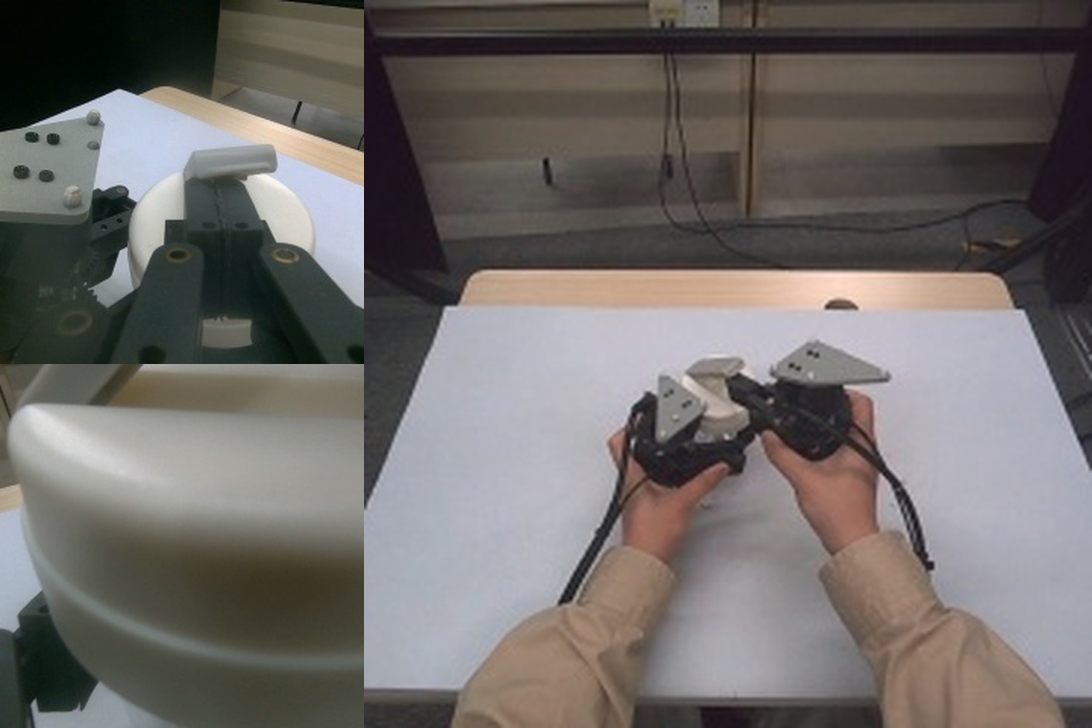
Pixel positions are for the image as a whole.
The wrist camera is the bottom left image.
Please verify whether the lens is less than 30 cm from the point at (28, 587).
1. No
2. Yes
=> 2
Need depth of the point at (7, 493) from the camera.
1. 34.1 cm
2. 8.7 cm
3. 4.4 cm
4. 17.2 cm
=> 1
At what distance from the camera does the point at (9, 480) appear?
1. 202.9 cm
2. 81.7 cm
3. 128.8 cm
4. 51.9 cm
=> 3
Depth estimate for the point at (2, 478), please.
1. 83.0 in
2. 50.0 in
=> 2
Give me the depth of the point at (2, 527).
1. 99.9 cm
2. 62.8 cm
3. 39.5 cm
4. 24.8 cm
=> 4
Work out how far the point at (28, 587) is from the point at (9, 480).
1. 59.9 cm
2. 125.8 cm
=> 2
